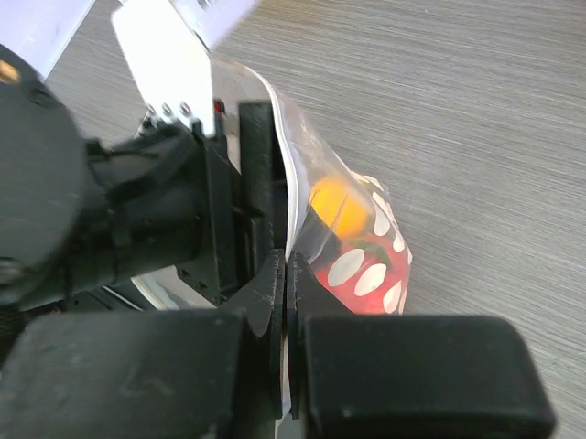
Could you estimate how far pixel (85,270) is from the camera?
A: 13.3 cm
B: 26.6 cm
A
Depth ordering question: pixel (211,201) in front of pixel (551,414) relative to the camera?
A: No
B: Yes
A
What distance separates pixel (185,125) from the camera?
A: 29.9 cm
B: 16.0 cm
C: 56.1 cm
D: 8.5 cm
B
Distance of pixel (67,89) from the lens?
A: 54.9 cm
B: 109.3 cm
A
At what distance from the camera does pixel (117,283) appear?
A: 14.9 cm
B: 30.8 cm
A
